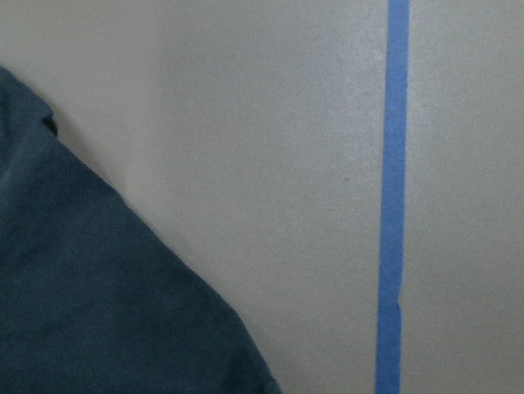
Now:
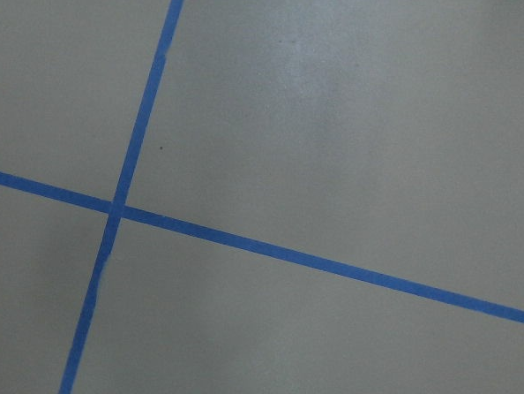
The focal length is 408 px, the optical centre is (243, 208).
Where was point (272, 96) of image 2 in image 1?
out of view
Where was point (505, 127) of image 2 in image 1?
out of view
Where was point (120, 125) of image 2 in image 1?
out of view
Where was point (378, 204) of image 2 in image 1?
out of view
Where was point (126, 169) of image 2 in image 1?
out of view
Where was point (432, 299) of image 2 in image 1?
out of view
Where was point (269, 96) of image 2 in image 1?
out of view
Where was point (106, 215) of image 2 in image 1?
out of view
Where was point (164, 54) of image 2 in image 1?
[392, 303]
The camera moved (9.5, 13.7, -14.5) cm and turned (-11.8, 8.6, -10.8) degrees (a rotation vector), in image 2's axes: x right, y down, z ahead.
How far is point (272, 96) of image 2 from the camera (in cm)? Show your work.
Match in image 1: out of view, so can't triangulate
Depth by eye ≈ 33.4 cm
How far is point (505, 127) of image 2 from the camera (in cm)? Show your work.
Match in image 1: out of view, so can't triangulate
Depth by eye ≈ 34.1 cm
